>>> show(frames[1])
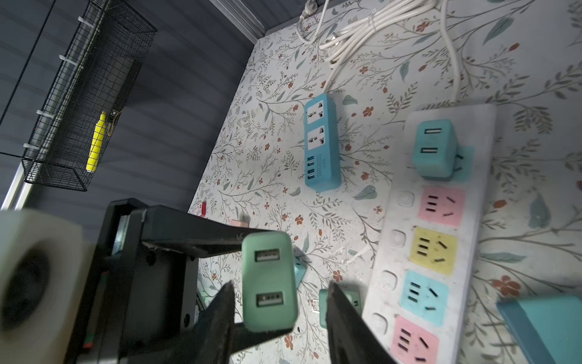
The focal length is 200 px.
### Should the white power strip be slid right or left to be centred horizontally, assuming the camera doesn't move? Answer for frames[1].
left

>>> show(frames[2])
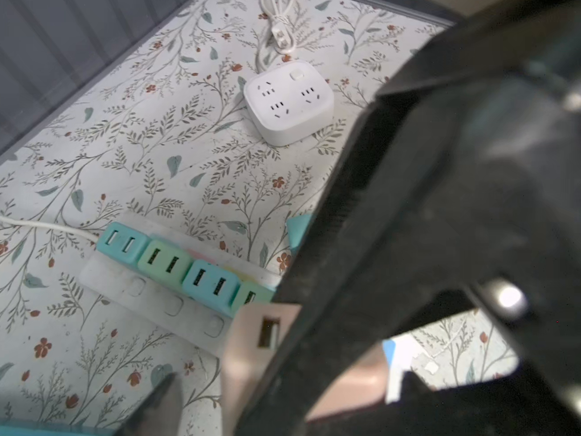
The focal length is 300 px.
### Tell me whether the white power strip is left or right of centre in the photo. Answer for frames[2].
left

